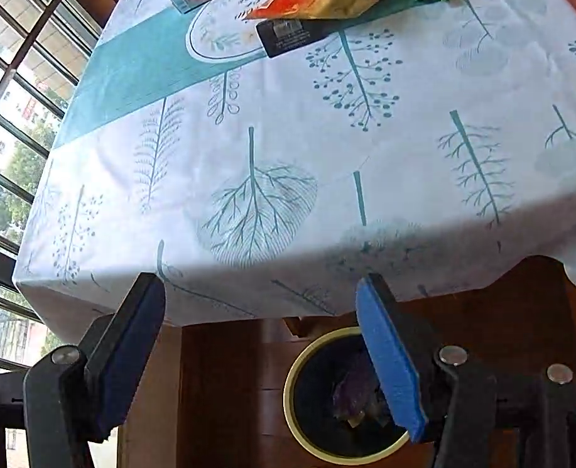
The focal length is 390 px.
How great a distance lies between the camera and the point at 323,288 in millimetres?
308

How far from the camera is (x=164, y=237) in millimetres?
314

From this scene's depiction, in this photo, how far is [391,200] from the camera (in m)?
0.246

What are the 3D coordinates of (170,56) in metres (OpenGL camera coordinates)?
(-0.147, 0.219, -0.433)

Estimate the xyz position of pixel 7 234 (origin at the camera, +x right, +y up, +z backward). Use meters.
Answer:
(-0.550, -0.023, -0.622)

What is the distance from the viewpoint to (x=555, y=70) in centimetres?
22.2

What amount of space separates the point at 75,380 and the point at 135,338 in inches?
0.92

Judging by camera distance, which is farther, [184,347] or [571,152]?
[184,347]

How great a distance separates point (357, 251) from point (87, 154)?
0.355 metres

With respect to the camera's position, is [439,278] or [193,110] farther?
[193,110]

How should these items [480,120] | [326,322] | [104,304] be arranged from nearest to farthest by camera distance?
1. [480,120]
2. [104,304]
3. [326,322]

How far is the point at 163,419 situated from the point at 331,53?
84.9cm

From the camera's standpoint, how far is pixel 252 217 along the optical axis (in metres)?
0.285

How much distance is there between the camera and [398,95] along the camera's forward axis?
0.899ft

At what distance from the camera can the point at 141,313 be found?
0.098m

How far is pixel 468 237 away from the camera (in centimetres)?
23.0

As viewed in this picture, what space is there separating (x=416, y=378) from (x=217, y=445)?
98.0 cm

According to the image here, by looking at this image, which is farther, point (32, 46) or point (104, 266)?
point (32, 46)

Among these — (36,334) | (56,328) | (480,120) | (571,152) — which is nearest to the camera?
(571,152)

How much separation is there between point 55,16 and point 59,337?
80.1 centimetres

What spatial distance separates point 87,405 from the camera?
2.70 inches

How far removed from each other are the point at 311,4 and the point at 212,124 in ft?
0.493

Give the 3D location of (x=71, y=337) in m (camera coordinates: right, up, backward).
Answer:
(-0.306, -0.161, -0.484)
